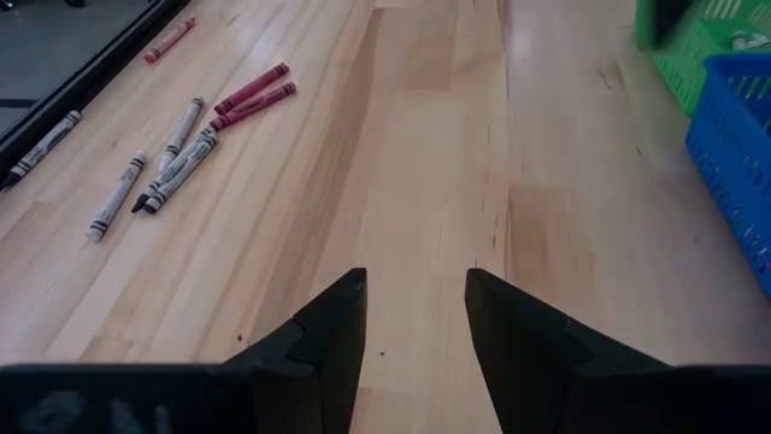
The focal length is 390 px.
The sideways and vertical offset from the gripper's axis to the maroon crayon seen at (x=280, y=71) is 0.112 m to the left and 0.062 m up.
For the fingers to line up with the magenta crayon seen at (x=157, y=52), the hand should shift 0.253 m to the left.
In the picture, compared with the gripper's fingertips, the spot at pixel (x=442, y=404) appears lower.
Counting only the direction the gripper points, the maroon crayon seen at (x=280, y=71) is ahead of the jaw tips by 0.289 m.
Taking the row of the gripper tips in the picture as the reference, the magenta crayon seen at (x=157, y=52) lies above it.
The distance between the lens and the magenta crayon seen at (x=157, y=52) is 0.404 m.
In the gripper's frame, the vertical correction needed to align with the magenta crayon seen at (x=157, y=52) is 0.083 m up.
